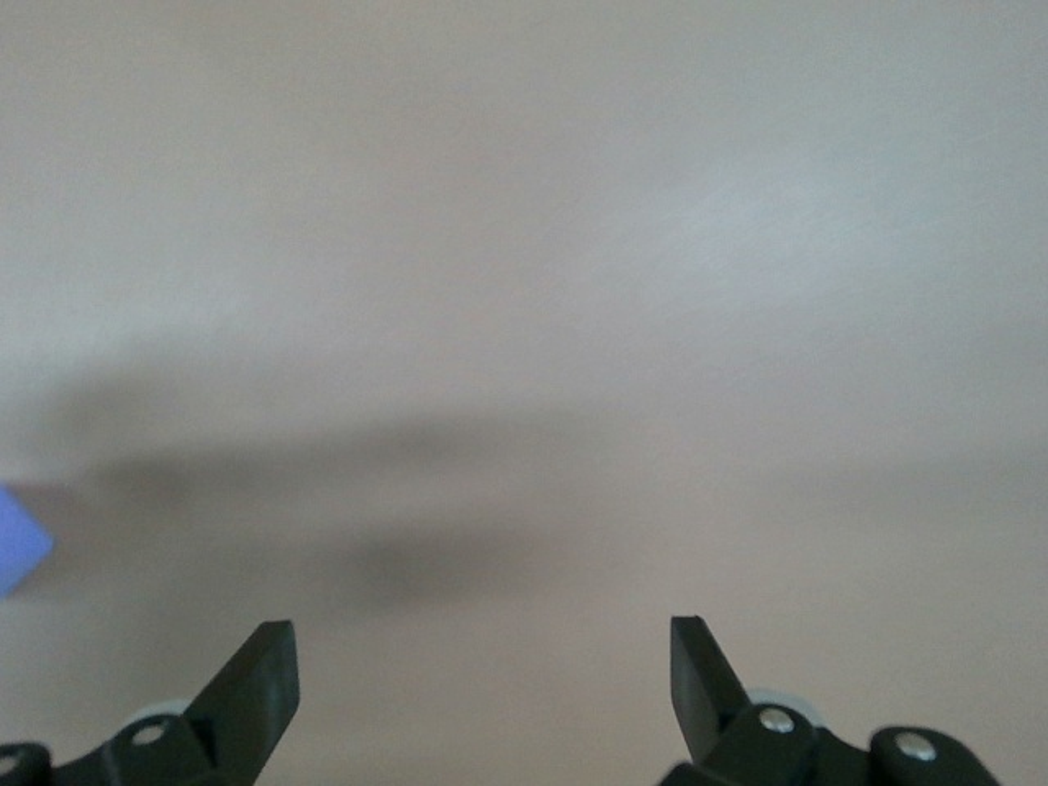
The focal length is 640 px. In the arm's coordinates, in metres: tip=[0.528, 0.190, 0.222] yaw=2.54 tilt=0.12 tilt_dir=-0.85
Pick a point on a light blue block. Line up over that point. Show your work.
Light blue block: pixel (27, 541)
Going straight down, the gripper lands at: (548, 460)
Gap right in the image ≈ -0.340 m
Gap up in the image ≈ -0.053 m
Image right, in the arm's axes = (cos(yaw), sin(yaw)) = (cos(2.54), sin(2.54)) = (-0.824, 0.566)
Image up, in the arm's axes = (-sin(yaw), cos(yaw)) = (-0.566, -0.824)
Move = gap right · image right + gap up · image up = -0.340 · (-0.824, 0.566) + (-0.053) · (-0.566, -0.824) = (0.310, -0.149) m
Target = tip + move = (0.528, 0.190) + (0.310, -0.149) = (0.838, 0.041) m
Distance to move = √(0.310² + (-0.149)²) = 0.344 m
Lined up before moving (within 0.02 m)? 0.344 ≥ 0.02, so no
